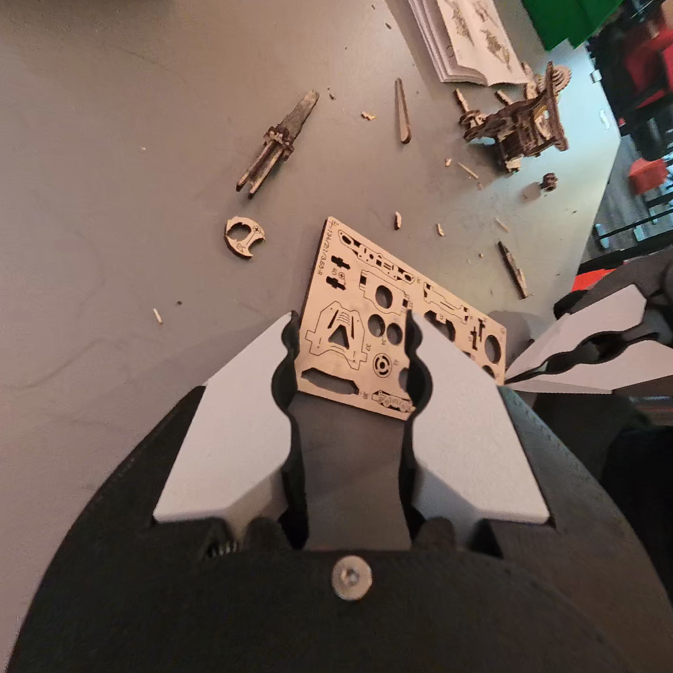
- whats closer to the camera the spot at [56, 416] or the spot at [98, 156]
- The spot at [56, 416].
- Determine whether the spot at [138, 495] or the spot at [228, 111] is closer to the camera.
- The spot at [138, 495].
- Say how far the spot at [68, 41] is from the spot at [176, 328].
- 11 cm.
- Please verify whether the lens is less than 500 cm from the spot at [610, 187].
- Yes.
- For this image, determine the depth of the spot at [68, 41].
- 13 cm.
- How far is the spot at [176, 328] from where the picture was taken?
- 13 cm.
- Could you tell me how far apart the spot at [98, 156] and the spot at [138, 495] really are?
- 12 cm.
